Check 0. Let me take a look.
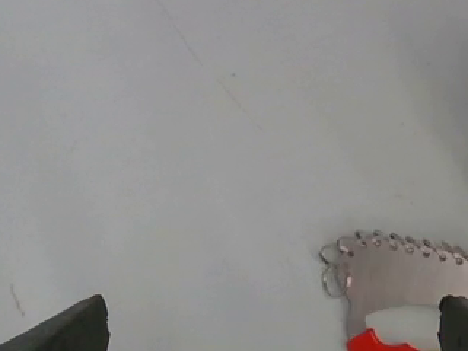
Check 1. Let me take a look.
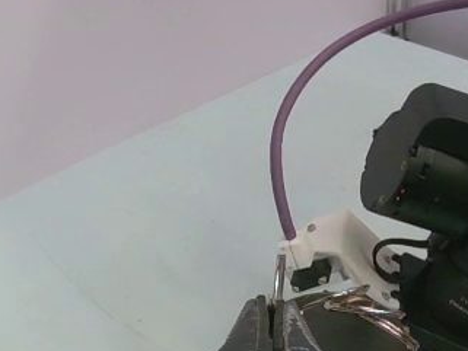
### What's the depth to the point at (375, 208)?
I'd estimate 302 mm.

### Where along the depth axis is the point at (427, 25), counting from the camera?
I'd estimate 1027 mm.

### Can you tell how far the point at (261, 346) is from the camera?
Approximately 108 mm.

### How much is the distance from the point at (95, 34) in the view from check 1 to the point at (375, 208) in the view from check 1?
Estimated: 530 mm.

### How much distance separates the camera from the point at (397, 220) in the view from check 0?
The point at (397, 220) in the view from check 0 sits about 370 mm away.

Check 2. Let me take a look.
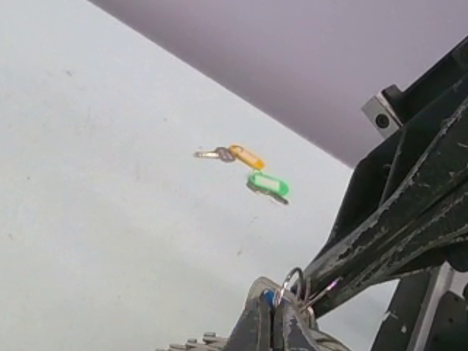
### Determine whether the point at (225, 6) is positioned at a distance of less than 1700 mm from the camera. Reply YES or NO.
YES.

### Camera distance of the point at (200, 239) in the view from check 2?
It's 578 mm away.

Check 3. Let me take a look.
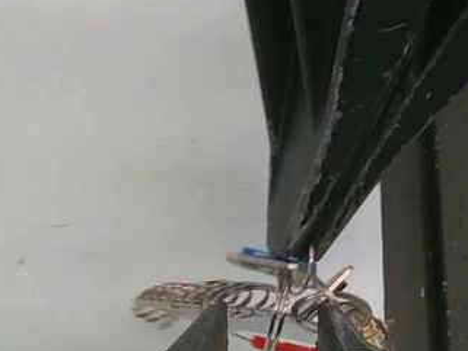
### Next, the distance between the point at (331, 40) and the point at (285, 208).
Straight line: 46 mm.

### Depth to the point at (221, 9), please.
The point at (221, 9) sits about 466 mm away.

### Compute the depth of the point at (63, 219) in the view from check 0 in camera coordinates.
400 mm, roughly.

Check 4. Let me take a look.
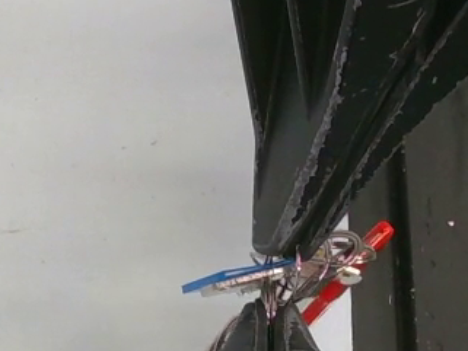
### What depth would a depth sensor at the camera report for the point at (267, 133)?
About 147 mm.

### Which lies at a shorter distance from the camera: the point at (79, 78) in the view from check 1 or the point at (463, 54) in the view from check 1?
The point at (79, 78) in the view from check 1, I think.

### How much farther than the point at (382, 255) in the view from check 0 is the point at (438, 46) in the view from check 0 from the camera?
Around 66 mm deeper.

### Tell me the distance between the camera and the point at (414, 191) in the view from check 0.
I'd say 377 mm.

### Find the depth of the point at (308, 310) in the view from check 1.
The point at (308, 310) in the view from check 1 sits about 162 mm away.

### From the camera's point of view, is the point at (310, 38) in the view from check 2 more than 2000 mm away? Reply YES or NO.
NO.

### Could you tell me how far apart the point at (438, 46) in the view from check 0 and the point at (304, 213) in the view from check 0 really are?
approx 167 mm

